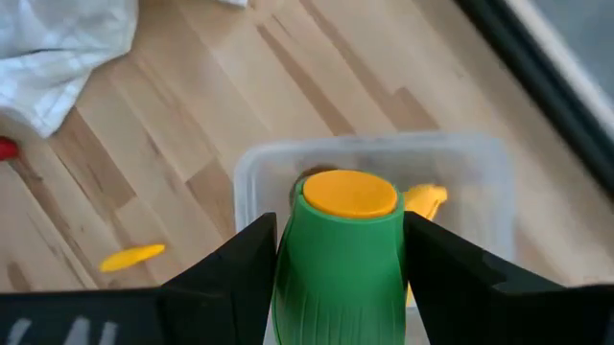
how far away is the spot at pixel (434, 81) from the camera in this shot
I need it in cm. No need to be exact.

Its depth is about 26 cm.

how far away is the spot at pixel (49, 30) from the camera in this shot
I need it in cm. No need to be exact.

Its depth is about 25 cm.

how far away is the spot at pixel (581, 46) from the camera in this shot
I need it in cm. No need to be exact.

Its depth is about 24 cm.

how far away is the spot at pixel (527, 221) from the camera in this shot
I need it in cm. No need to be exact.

Its depth is about 25 cm.

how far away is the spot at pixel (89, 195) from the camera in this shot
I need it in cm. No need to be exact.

Its depth is about 29 cm.

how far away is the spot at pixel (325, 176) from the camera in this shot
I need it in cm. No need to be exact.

Its depth is about 10 cm.

